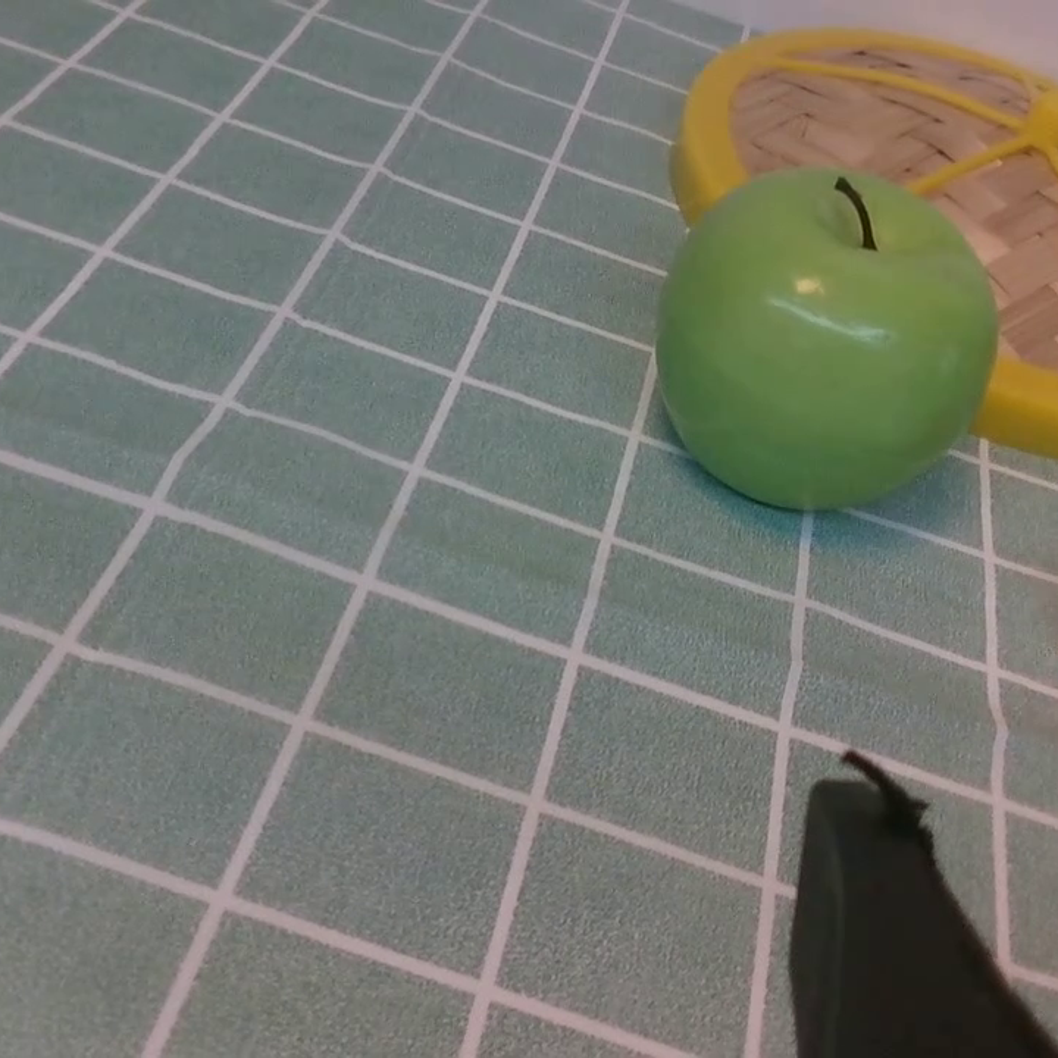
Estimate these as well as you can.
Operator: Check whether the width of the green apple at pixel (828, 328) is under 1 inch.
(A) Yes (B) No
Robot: B
